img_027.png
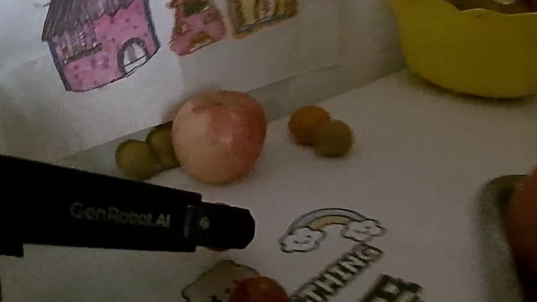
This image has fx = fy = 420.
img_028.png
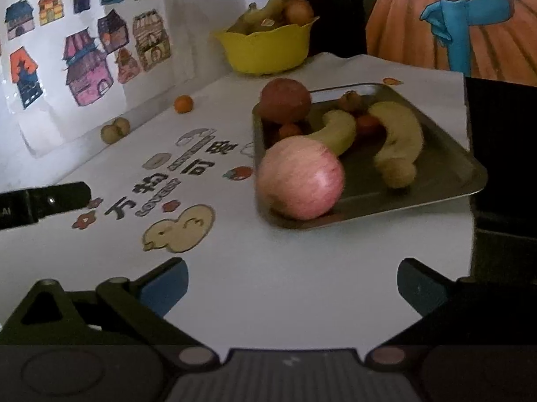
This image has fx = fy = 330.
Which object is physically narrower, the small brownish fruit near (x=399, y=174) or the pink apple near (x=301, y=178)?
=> small brownish fruit
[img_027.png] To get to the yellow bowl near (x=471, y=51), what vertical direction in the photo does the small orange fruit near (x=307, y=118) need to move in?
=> up
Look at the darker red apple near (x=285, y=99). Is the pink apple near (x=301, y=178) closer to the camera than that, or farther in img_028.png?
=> closer
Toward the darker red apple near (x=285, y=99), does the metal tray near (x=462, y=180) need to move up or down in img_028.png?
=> up
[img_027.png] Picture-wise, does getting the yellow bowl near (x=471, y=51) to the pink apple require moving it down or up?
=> down
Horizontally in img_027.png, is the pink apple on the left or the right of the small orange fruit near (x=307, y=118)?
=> left
